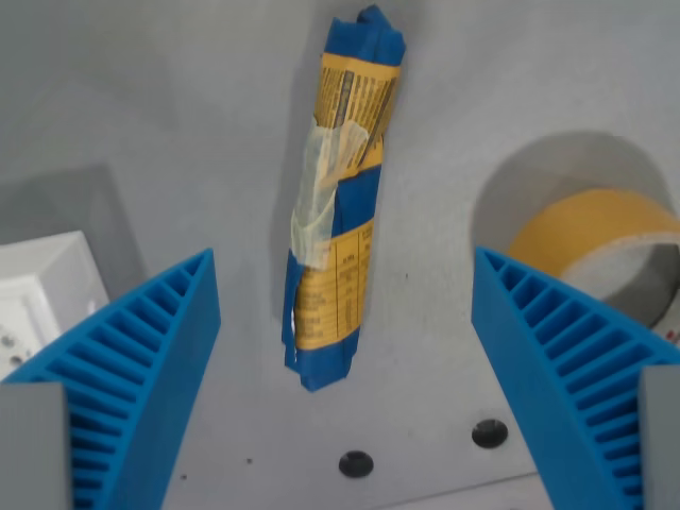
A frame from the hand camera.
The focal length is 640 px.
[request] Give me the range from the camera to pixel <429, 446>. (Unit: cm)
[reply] 33.2cm
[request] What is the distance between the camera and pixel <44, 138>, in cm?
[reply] 27.0cm
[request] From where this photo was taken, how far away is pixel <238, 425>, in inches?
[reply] 12.9in
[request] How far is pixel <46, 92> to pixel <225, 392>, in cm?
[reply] 15.7cm
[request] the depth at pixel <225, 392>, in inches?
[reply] 12.5in
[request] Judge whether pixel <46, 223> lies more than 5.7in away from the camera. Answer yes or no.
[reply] Yes
